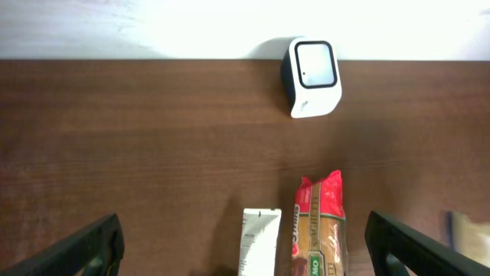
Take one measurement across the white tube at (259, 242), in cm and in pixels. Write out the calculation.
Physical span ~ 4.7 cm
Opposite edges: (241, 241), (275, 244)
Apparent span = sqrt((275 - 241)**2 + (244 - 241)**2) = 34 px
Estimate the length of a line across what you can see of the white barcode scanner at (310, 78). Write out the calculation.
Physical span ~ 14.6 cm
Opposite edges: (303, 38), (317, 115)
Apparent span = sqrt((317 - 303)**2 + (115 - 38)**2) = 78 px
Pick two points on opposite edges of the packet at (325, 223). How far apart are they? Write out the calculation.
Physical span ~ 7.2 cm
Opposite edges: (294, 223), (344, 223)
Apparent span = 344 - 294 = 50 px
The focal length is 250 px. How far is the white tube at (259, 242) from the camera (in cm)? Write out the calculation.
Depth = focal length * physical span / apparent span = 250 * 4.7 / 34 = 34.6 cm
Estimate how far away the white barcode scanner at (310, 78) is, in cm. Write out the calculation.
Depth = focal length * physical span / apparent span = 250 * 14.6 / 78 = 46.8 cm
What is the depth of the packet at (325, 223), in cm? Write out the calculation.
Depth = focal length * physical span / apparent span = 250 * 7.2 / 50 = 36.0 cm
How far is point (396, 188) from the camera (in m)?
0.458
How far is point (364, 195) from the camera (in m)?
0.442
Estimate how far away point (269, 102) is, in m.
0.491
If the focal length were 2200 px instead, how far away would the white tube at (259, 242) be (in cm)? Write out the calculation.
Depth = focal length * physical span / apparent span = 2200 * 4.7 / 34 = 304.1 cm
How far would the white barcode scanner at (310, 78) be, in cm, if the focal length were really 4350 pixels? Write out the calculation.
Depth = focal length * physical span / apparent span = 4350 * 14.6 / 78 = 814.2 cm
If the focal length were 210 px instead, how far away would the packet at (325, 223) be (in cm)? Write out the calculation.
Depth = focal length * physical span / apparent span = 210 * 7.2 / 50 = 30.2 cm
